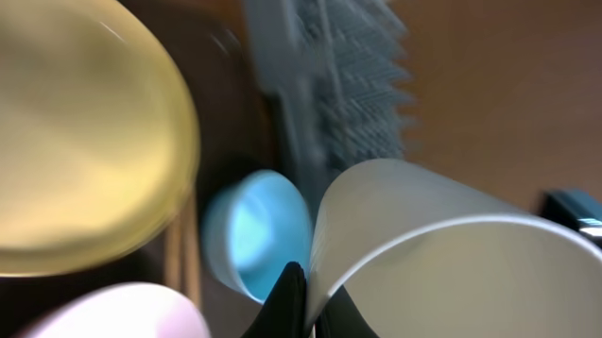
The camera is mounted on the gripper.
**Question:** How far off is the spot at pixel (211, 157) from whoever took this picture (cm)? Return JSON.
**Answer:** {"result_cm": 29.8}

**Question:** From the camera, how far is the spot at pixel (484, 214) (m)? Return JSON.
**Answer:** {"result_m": 0.069}

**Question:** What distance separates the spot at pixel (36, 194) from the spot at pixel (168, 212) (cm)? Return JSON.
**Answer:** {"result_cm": 7.7}

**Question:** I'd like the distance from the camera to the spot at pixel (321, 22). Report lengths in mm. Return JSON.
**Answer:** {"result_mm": 329}

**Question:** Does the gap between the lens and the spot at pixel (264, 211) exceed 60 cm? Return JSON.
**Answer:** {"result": false}

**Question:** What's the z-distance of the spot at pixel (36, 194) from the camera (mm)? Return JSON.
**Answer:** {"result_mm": 180}

